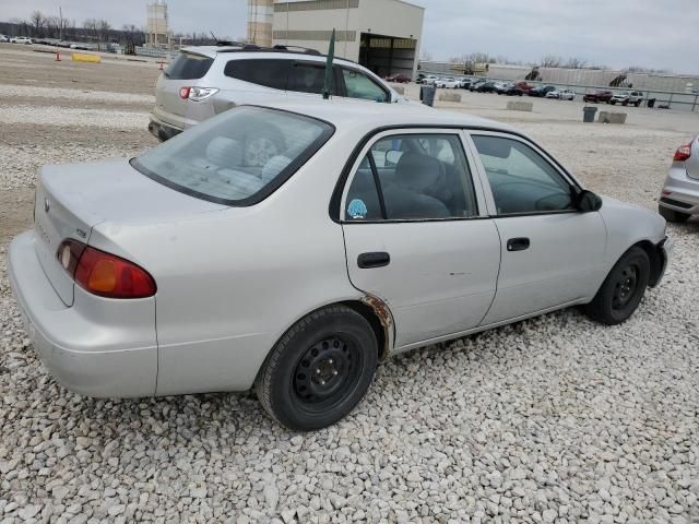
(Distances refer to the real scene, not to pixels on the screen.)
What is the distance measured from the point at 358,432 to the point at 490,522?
0.79 meters

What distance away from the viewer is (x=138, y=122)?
1279 centimetres

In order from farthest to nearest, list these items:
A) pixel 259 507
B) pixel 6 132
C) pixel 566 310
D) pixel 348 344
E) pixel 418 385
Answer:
pixel 6 132
pixel 566 310
pixel 418 385
pixel 348 344
pixel 259 507

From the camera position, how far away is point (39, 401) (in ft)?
9.50

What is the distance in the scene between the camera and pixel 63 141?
31.9 ft

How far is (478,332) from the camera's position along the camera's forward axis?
3.78m

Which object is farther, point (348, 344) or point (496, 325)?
point (496, 325)

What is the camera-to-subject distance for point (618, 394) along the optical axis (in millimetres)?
3516

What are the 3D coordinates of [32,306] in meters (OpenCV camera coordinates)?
(-1.37, 0.19, 2.42)

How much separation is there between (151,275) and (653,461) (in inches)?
105

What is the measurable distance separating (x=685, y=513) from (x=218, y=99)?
707cm

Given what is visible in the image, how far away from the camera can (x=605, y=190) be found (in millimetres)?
10078

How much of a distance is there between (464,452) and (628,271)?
241cm

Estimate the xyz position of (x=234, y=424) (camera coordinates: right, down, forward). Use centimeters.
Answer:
(-60, 84, 290)

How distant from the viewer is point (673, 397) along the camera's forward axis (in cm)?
354

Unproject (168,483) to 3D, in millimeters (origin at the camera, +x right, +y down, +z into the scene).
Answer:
(-802, 981, 2480)

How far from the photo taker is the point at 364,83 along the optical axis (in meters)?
9.00

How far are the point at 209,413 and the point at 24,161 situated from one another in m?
6.82

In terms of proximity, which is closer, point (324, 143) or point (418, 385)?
point (324, 143)

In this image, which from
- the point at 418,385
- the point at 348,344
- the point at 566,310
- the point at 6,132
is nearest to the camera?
the point at 348,344

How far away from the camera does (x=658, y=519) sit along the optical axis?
2551 mm

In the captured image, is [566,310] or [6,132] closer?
[566,310]

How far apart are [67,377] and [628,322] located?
4.14 m
